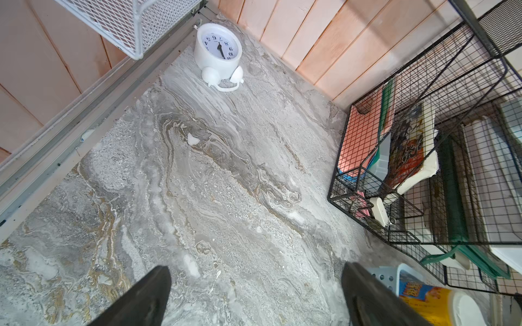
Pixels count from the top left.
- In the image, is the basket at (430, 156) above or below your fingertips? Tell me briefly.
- In the image, the basket at (430, 156) is above the fingertips.
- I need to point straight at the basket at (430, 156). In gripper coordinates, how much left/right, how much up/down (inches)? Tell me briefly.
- Go 12.9 in to the right and 2.0 in down.
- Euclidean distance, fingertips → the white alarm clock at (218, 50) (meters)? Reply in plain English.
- Straight-line range from the fingertips to the white alarm clock at (218, 50): 0.372 m.
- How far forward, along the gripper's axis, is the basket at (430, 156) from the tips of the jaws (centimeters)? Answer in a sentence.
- Counting only the direction the gripper points, the basket at (430, 156) is ahead of the jaw tips by 25.2 cm.
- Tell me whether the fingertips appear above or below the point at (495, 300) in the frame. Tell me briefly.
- In the frame, the fingertips are above the point at (495, 300).
